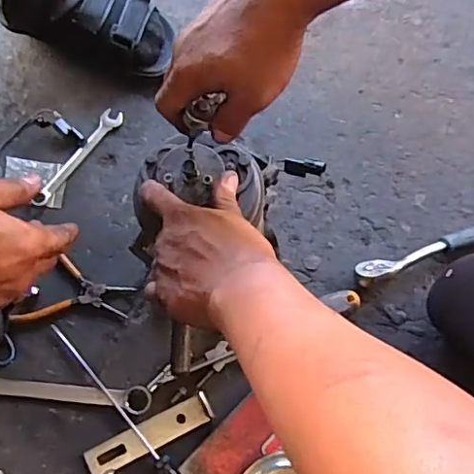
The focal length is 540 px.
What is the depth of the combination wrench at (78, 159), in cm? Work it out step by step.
Edges: (120, 111), (32, 205)
True span across the view: about 17.1 cm
Span in pixels = sqrt((120 - 32)^2 + (205 - 111)^2) = 129 px
Distance = focal length * true span / span in pixels = 540 * 17.1 / 129 = 71.6 cm
